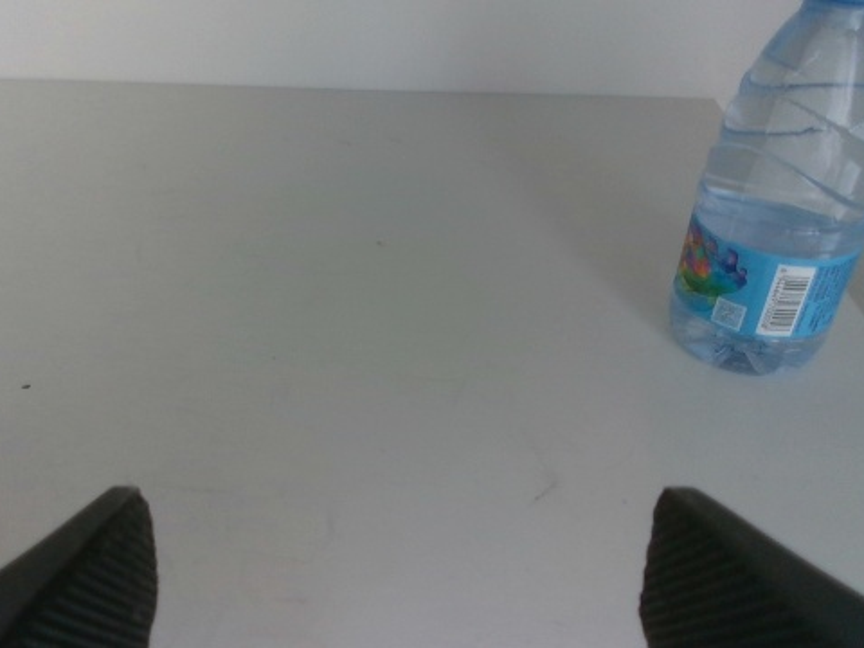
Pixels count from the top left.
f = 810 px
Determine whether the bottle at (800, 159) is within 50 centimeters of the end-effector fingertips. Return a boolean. true
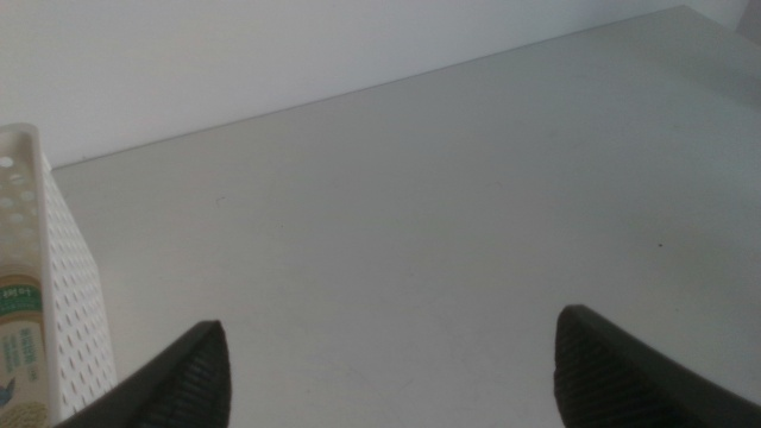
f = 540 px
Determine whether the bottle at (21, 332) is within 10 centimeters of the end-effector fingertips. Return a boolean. false
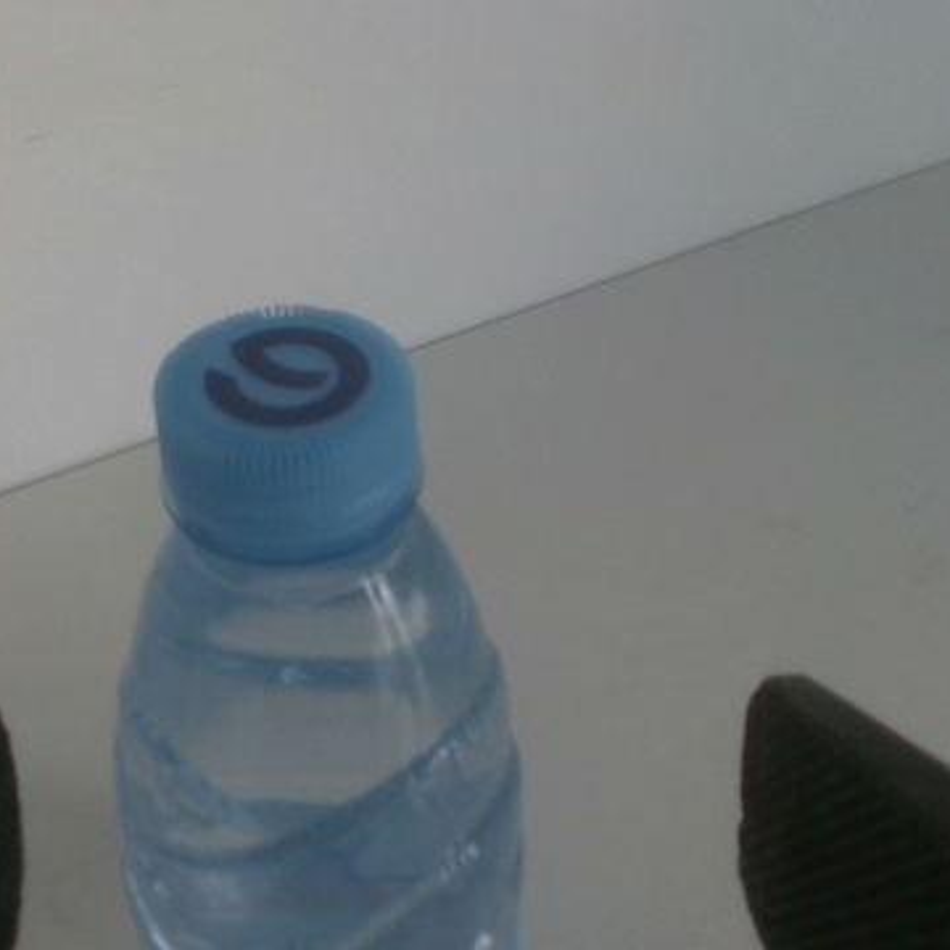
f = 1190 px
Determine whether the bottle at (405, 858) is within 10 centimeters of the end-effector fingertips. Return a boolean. false
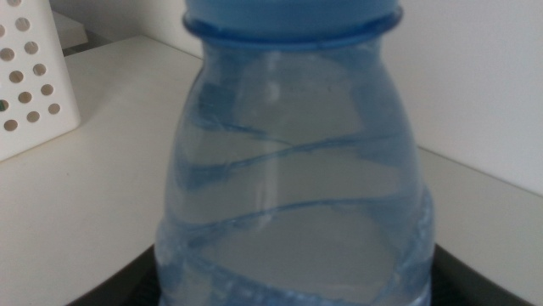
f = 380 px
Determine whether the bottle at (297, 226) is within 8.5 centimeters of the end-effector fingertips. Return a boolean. false
